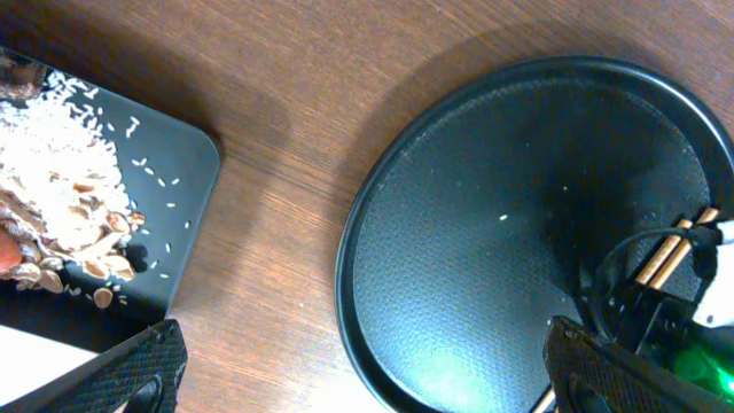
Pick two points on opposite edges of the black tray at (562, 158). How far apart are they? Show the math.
Physical span ~ 34.7 cm
Edge pixels: (359, 375), (662, 77)
Span in pixels = sqrt((662 - 359)**2 + (375 - 77)**2) = 425 px
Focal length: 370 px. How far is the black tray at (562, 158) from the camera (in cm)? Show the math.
Depth = focal length * physical span / span in pixels = 370 * 34.7 / 425 = 30.2 cm
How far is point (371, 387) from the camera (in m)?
0.333
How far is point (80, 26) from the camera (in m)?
0.255
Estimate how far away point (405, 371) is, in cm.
35.1
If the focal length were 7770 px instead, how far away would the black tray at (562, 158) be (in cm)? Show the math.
Depth = focal length * physical span / span in pixels = 7770 * 34.7 / 425 = 634.4 cm
